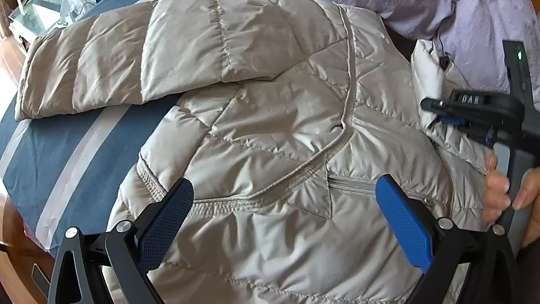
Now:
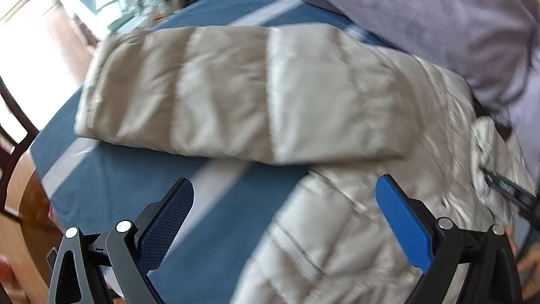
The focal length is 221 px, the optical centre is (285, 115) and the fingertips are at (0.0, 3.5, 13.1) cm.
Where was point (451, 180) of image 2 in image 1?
[355, 103]
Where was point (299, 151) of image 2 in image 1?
[157, 86]
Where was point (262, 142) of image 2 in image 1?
[134, 87]
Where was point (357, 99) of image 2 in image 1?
[218, 35]
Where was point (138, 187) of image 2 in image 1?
[53, 148]
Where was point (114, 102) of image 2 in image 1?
[37, 85]
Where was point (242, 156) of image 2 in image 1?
[116, 102]
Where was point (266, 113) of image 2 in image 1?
[139, 64]
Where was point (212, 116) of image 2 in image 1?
[97, 76]
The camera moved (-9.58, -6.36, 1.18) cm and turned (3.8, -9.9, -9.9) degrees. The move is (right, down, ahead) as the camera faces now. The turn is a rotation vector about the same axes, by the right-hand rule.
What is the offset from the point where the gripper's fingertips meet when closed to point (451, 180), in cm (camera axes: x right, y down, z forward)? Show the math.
In image 1: (355, 103)
Lens distortion: too large to triangulate
Depth ≈ 21.4 cm
Right of the camera ≈ 21.3 cm
Down from the camera ≈ 8.3 cm
From the fingertips = (right, down, depth) - fingertips = (21.3, 8.3, 21.4) - (0.0, 3.5, 13.1) = (21.3, 4.8, 8.3) cm
If I closed now, would that point be between the fingertips? no
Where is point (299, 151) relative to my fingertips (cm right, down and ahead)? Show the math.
In image 1: (157, 86)
Lens distortion: too large to triangulate
Depth ≈ 19.2 cm
Right of the camera = (x - centre x) · depth / focal length = (299 - 285) · 19.2 / 221 = 1.2 cm
Down from the camera = (y - centre y) · depth / focal length = (151 - 115) · 19.2 / 221 = 3.1 cm
From the fingertips = (right, down, depth) - fingertips = (1.2, 3.1, 19.2) - (0.0, 3.5, 13.1) = (1.2, -0.4, 6.1) cm
If I closed now, would that point be between the fingertips? no
